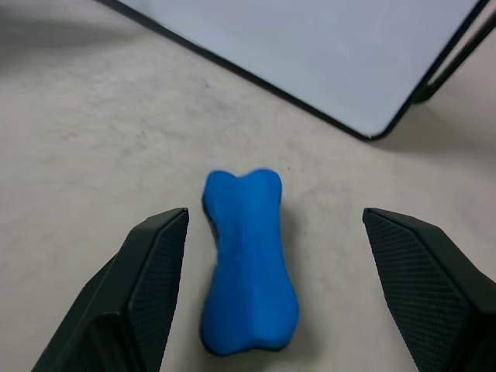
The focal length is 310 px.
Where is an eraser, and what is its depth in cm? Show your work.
Pixel: (249, 260)
Endpoints: (249, 172), (249, 349)
Size in pixels = 349 - 172 = 177 px
Physical size ≈ 7.1 cm
Depth = focal length * physical size / size in pixels = 310 * 7.1 / 177 = 12.4 cm
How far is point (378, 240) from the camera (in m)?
0.096
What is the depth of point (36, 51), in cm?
19.1
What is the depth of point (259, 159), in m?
0.178
